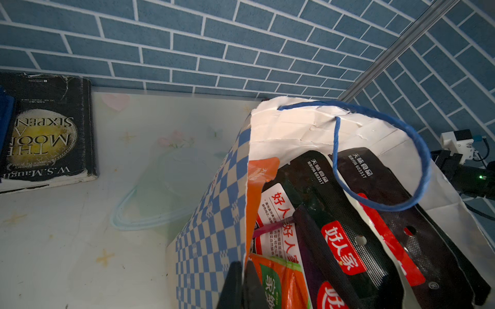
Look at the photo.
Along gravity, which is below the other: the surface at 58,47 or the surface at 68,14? the surface at 58,47
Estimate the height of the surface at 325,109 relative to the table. 27.6cm
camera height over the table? 35.7cm
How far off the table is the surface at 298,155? 21.7cm
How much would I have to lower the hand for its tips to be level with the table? 25.6cm
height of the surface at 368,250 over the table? 23.8cm
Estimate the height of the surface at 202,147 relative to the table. 0.0cm
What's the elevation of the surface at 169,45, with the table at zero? 10.6cm
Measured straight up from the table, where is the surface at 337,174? 23.8cm
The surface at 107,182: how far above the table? 0.0cm
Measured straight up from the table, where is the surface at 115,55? 6.7cm
